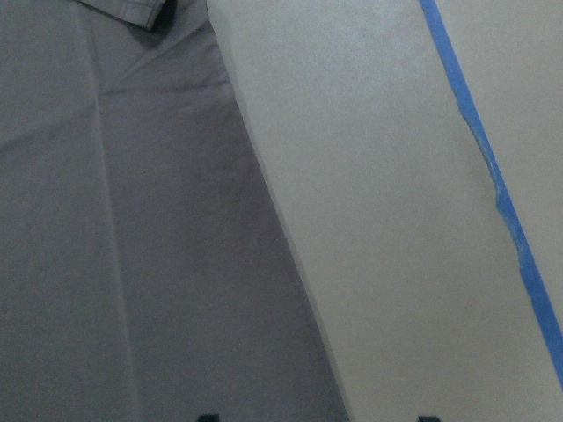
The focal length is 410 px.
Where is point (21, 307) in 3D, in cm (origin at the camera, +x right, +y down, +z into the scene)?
(-19.7, 7.4, 30.6)

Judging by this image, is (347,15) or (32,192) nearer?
(347,15)

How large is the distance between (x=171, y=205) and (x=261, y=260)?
0.259 feet

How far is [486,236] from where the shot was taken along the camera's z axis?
0.246 m

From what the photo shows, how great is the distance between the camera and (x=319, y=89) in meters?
0.289

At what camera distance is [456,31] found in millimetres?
274

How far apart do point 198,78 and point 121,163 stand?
88 millimetres

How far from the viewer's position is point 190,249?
285 millimetres

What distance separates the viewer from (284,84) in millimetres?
295

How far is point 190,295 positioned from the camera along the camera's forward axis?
0.278 meters

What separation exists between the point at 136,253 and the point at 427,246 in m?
0.199

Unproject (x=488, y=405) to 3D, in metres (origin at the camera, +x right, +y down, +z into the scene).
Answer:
(0.116, 0.111, 0.228)

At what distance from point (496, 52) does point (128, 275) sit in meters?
0.293

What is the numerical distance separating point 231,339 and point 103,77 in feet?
0.761

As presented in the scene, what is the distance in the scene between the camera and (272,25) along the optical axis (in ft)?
1.006

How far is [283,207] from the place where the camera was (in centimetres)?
27.8

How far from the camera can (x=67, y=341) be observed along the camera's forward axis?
29.2cm

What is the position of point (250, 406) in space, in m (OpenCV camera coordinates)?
(-0.020, 0.124, 0.256)

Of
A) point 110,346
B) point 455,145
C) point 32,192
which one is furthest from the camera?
point 32,192

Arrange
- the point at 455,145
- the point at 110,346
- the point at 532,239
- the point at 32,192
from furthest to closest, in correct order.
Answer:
the point at 32,192 → the point at 110,346 → the point at 455,145 → the point at 532,239

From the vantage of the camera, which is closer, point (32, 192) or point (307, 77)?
point (307, 77)

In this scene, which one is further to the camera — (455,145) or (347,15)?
(347,15)

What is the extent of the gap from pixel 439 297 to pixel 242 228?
0.133 metres
